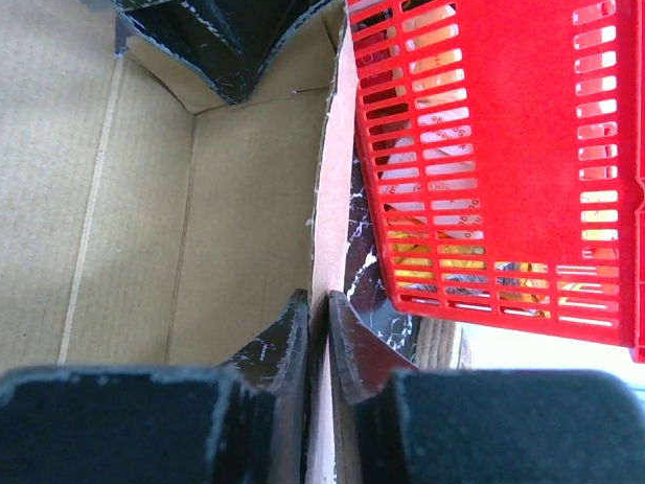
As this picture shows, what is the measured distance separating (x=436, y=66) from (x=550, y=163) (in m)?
0.120

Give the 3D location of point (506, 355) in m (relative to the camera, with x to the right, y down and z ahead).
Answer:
(0.359, 0.223, 0.790)

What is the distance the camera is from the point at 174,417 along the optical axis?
3.1cm

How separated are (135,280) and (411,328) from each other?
409 millimetres

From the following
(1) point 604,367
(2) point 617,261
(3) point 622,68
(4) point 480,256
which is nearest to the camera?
(3) point 622,68

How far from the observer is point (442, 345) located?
1.723 ft

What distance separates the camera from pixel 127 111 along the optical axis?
0.179m

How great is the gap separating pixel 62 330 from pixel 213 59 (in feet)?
0.401

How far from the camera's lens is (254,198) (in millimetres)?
197

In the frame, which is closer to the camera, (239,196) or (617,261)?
(239,196)

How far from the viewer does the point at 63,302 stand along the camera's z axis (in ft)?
0.505

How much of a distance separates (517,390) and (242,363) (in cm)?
6.0

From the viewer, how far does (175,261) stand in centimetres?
20.2

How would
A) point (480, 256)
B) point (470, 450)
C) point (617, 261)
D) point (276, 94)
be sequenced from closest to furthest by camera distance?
point (470, 450)
point (276, 94)
point (617, 261)
point (480, 256)

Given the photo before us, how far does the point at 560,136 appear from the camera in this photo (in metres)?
0.304

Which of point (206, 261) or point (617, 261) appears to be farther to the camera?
point (617, 261)

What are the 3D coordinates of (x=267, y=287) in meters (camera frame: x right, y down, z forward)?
(-0.025, 0.021, 0.187)

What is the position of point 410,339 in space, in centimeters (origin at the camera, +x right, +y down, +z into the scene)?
(11.2, 12.4, 52.0)

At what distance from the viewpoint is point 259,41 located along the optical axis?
158 mm

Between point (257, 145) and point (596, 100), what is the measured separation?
9.63 inches

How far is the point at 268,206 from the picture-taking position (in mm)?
193

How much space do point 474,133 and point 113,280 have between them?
28.8cm

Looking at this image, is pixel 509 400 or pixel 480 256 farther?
pixel 480 256
